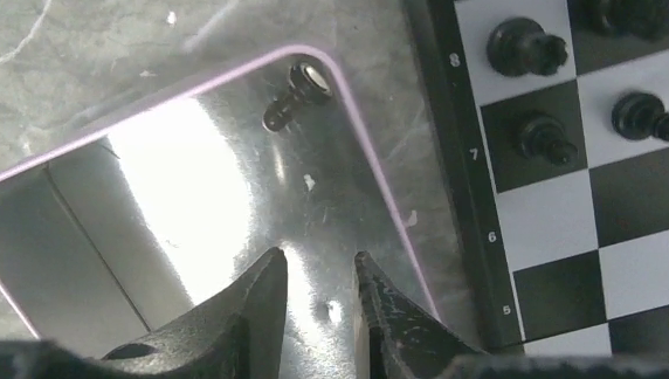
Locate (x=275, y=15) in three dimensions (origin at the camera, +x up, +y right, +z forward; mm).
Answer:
(57, -19, 168)

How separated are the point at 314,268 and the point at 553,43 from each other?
116 millimetres

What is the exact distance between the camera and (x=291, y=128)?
178 mm

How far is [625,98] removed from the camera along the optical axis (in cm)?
16.0

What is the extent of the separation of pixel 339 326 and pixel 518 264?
7.5 cm

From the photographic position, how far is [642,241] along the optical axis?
0.587ft

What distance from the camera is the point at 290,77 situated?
0.17 meters

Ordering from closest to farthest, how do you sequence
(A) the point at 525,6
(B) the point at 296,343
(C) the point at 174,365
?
(C) the point at 174,365, (A) the point at 525,6, (B) the point at 296,343

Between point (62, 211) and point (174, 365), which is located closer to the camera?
point (174, 365)

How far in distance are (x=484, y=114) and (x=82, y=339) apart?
17.8 cm

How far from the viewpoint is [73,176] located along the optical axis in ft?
0.60

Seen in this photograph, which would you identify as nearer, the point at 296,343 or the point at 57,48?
the point at 57,48

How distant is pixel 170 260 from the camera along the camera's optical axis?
195mm

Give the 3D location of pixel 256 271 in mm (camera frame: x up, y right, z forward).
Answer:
(-19, -18, 119)

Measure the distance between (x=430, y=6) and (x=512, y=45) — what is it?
0.088ft

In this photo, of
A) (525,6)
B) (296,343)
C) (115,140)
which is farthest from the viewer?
(296,343)

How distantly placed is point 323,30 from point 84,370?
14.7 cm

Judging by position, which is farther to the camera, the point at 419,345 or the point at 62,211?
the point at 62,211

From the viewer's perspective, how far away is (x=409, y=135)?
18.2 cm

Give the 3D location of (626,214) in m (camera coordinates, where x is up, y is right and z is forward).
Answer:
(-0.009, 0.103, 0.175)

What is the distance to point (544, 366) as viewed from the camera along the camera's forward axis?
3.3 centimetres

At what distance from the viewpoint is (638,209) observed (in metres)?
0.17
